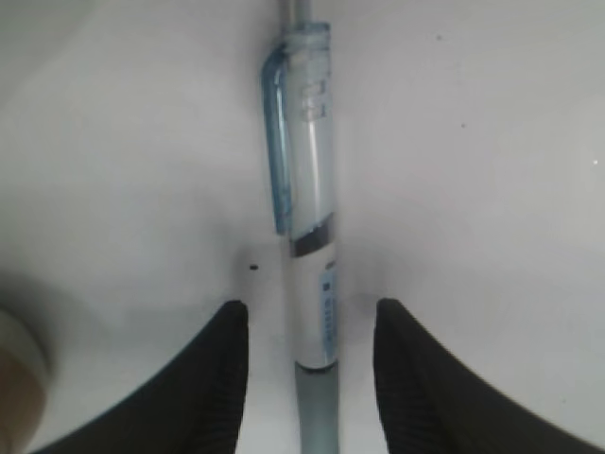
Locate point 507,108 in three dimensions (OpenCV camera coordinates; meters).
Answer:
(0.048, -0.024, 0.110)

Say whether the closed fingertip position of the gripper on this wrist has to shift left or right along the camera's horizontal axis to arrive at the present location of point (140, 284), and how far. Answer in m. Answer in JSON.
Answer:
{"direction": "left", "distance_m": 0.046}

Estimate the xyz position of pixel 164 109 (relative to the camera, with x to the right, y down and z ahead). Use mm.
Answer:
(-33, -24, 110)

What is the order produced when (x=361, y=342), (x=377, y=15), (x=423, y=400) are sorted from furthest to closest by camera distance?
(x=361, y=342) > (x=377, y=15) > (x=423, y=400)

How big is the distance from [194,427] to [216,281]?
0.057 m

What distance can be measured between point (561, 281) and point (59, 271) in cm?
13.3

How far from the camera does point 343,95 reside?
0.109m

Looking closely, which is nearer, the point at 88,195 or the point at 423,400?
the point at 423,400

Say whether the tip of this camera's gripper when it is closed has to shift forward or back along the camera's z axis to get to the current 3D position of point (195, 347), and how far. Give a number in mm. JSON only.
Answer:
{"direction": "back", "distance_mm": 28}

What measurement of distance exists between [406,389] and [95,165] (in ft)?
0.286

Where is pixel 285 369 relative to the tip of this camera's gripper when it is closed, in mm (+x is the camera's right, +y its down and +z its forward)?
(-7, 13, 12)

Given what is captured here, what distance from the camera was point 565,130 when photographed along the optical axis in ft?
0.368

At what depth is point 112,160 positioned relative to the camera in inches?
4.49

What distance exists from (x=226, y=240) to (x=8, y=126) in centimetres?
5.8

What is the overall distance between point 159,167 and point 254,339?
53 mm

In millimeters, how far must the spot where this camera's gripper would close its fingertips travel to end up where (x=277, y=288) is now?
15

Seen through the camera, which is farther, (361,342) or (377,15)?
(361,342)

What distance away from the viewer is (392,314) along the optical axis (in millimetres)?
108

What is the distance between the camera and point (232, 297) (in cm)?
12.6

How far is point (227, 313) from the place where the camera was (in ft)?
0.354

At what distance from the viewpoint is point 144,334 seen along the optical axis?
12.9 cm

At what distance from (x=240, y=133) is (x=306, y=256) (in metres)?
0.034

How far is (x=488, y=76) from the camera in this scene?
108 millimetres

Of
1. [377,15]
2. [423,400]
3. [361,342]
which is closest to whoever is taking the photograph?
[423,400]

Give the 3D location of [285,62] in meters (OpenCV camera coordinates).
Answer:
(-0.004, -0.032, 0.100)

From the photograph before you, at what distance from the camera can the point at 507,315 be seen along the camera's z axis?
0.128m
